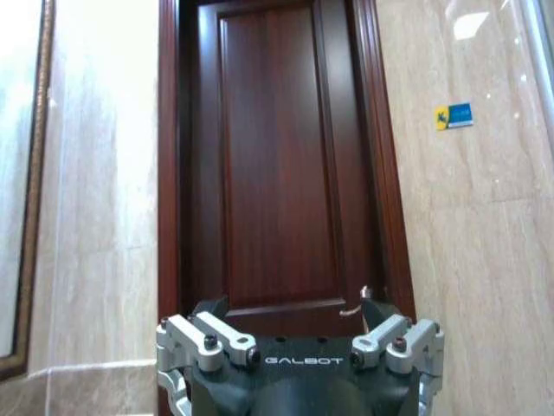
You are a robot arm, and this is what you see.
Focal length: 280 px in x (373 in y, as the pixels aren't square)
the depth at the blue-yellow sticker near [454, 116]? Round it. 96 cm
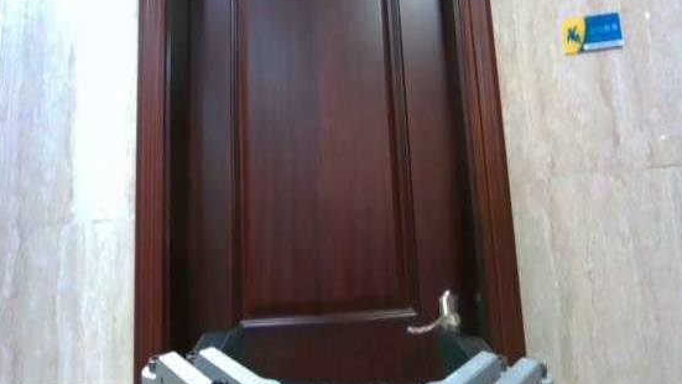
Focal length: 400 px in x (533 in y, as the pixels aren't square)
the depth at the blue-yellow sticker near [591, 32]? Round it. 89 cm
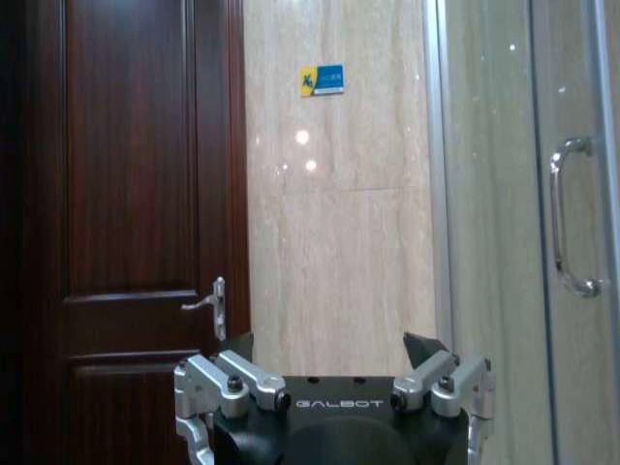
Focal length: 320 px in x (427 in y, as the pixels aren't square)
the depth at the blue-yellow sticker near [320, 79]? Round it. 88 cm
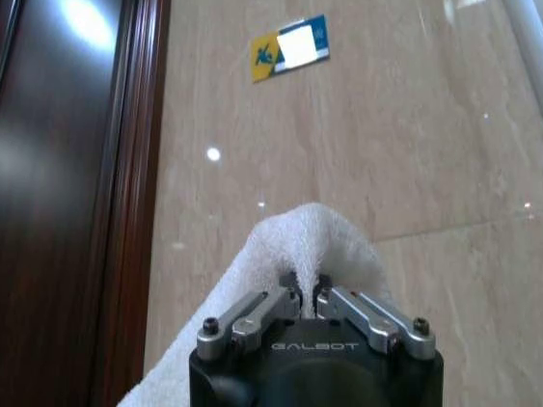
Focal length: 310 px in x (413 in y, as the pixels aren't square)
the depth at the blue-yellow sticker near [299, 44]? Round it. 48 cm
